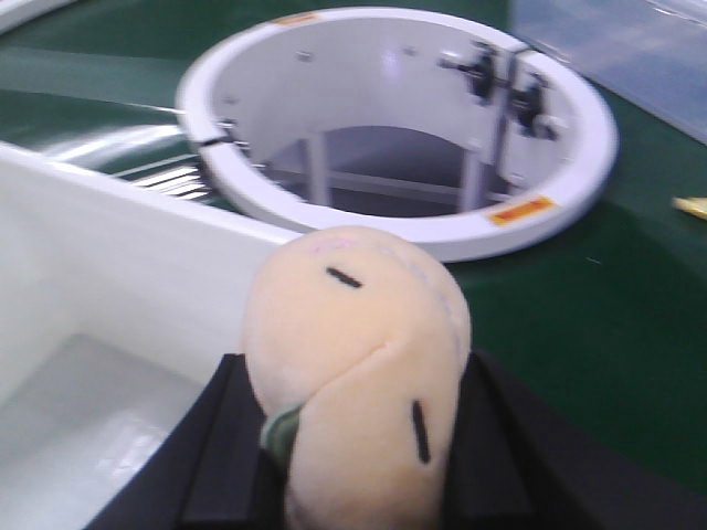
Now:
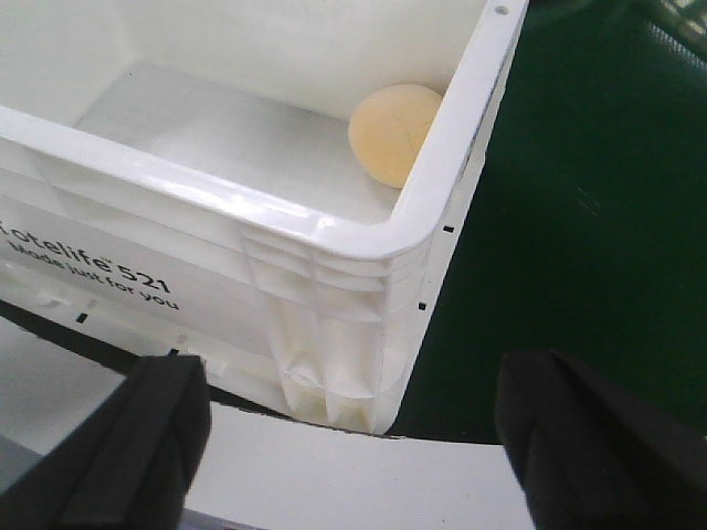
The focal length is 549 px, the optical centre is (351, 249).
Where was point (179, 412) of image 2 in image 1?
on the gripper
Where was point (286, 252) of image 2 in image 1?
out of view
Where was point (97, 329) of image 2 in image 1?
out of view
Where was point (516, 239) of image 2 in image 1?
out of view
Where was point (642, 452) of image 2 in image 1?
on the gripper
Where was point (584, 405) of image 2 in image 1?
on the gripper
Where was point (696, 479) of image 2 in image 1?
on the gripper
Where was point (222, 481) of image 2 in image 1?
out of view
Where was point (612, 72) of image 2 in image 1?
[582, 356]
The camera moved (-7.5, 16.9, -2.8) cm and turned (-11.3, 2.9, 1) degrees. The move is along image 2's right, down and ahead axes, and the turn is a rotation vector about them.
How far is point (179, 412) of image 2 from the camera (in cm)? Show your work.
Same point in image 1: it moves with the camera, so can't triangulate
Depth ~ 9.6 cm
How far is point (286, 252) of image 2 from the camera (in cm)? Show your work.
Same point in image 1: out of view, so can't triangulate
Depth ~ 19.5 cm
